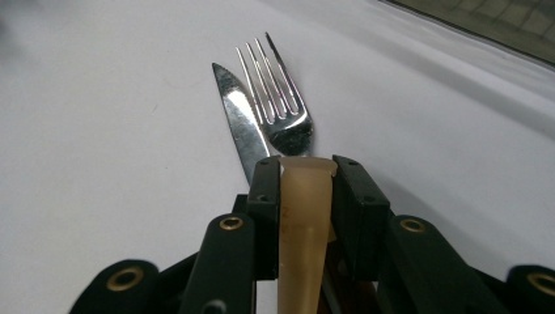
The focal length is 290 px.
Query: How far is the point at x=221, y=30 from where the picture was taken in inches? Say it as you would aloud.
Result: Seven inches.
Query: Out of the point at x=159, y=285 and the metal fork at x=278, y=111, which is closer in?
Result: The point at x=159, y=285.
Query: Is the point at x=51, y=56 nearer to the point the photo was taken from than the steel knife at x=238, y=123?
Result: No.
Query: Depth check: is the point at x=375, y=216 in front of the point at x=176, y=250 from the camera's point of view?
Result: Yes.
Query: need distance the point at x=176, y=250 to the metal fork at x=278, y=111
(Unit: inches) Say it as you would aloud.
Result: Three inches.
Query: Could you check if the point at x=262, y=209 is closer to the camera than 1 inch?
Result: No.
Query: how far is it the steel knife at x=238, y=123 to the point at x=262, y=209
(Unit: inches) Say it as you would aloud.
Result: Three inches.
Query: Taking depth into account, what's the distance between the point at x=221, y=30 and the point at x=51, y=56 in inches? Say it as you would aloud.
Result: Six inches.
